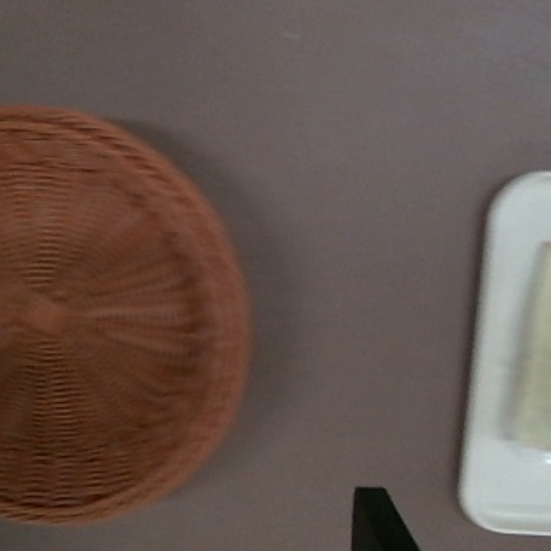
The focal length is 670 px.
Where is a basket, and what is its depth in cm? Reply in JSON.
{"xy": [38, 302], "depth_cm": 48.7}
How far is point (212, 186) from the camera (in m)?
0.470
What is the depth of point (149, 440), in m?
0.489
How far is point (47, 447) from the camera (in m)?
0.516
